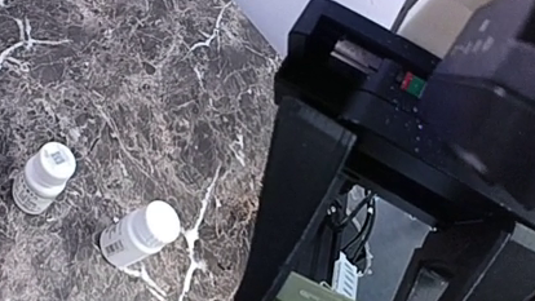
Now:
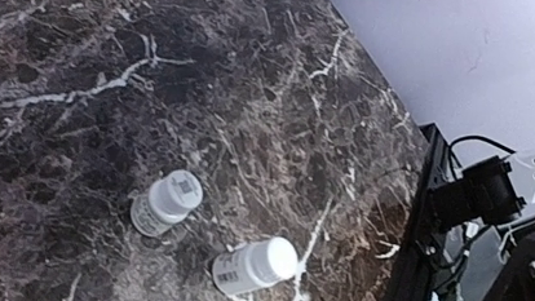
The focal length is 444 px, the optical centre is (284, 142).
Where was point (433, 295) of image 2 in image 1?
[340, 254]
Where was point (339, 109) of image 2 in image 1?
[223, 78]
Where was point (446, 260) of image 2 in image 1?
[349, 218]
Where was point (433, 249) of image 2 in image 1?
[334, 209]
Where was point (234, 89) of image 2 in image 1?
[112, 65]
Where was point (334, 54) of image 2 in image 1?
[216, 26]
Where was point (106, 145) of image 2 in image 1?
out of view
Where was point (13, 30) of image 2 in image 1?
out of view
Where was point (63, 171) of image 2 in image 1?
out of view
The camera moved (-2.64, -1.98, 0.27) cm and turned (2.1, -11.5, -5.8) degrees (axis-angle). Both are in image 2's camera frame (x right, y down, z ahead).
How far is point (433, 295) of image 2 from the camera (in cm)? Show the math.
Same point in image 1: (340, 254)
Lens distortion: too large to triangulate
Depth ≈ 53.0 cm
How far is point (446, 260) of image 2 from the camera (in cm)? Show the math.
Same point in image 1: (349, 218)
Lens distortion: too large to triangulate
Depth ≈ 58.3 cm
